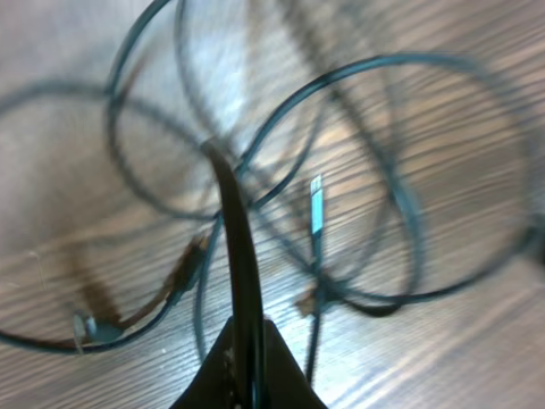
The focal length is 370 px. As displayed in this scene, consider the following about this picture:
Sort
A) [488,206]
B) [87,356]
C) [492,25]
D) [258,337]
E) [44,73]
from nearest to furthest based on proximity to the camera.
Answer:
[258,337] → [44,73] → [87,356] → [492,25] → [488,206]

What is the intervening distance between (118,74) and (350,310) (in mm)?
192

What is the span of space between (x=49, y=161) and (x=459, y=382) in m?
0.30

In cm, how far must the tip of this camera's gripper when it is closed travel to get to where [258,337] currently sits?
1.9

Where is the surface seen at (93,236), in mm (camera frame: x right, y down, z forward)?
(-94, 17, 189)

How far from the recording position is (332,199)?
0.22m

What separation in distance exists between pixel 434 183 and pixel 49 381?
0.833ft

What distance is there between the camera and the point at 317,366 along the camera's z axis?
0.24m

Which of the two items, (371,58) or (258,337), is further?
(371,58)

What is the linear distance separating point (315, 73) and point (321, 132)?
0.03 metres

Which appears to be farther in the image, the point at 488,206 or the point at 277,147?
the point at 488,206

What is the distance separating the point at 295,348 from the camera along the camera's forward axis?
0.763 ft

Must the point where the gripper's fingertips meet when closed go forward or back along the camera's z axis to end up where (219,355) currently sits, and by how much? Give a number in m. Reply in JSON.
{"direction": "back", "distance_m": 0.024}

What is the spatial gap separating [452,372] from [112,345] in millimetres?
233

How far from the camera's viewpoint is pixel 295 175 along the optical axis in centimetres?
21.2

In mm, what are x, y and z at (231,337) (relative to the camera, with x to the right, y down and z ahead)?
(-9, 29, 79)

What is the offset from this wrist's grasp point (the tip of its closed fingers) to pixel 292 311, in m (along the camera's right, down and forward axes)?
(0.017, 0.032, 0.132)

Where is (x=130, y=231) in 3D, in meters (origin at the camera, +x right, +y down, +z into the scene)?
(-0.076, 0.014, 0.193)

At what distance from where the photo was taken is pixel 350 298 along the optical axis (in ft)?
0.77

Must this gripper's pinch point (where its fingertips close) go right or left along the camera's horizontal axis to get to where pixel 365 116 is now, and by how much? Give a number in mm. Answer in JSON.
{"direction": "right", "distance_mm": 58}

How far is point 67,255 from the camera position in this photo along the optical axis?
18.7cm

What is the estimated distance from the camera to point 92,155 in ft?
0.60

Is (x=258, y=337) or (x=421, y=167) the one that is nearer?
(x=258, y=337)

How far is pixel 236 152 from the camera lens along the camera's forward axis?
201 millimetres

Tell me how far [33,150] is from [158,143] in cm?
6.0

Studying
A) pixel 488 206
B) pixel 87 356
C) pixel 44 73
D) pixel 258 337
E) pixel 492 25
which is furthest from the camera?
pixel 488 206

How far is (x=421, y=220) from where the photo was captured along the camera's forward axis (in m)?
0.24
